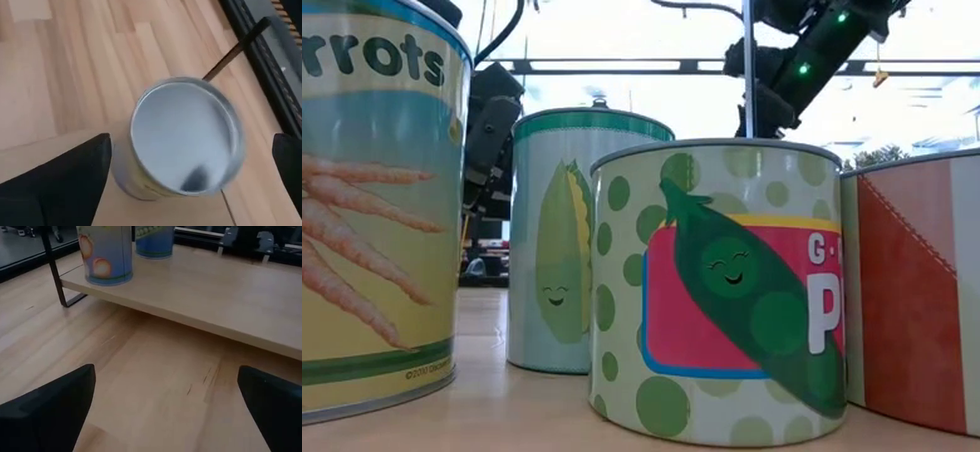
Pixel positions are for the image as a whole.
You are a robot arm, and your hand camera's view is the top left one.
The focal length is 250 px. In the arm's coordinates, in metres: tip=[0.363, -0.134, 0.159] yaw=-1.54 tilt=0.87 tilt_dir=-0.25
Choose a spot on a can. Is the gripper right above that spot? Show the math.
Can: pixel (186, 144)
Going straight down, the gripper lands at: (178, 154)
Gap right in the picture ~ 0.005 m
Gap up in the picture ~ 0.006 m
Picture right, in the arm's axes = (cos(yaw), sin(yaw)) = (cos(-1.54), sin(-1.54)) = (0.031, -1.000)
Picture up, in the arm's axes = (-sin(yaw), cos(yaw)) = (1.000, 0.031)
Move = gap right * picture right + gap up * picture up = 0.005 * (0.031, -1.000) + 0.006 * (1.000, 0.031) = (0.006, -0.005) m
Goal = tip + move = (0.363, -0.134) + (0.006, -0.005) = (0.369, -0.139) m
Length of the move = sqrt(0.006**2 + (-0.005)**2) = 0.008 m
Lined up (within 0.02 m)? 0.008 < 0.02, so yes
